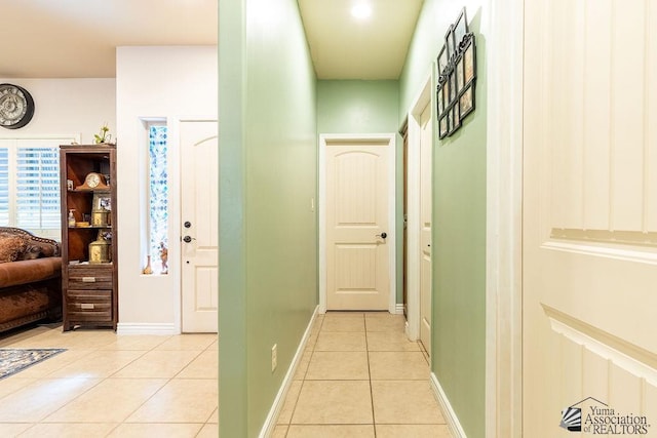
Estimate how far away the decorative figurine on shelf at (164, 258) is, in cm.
341.6
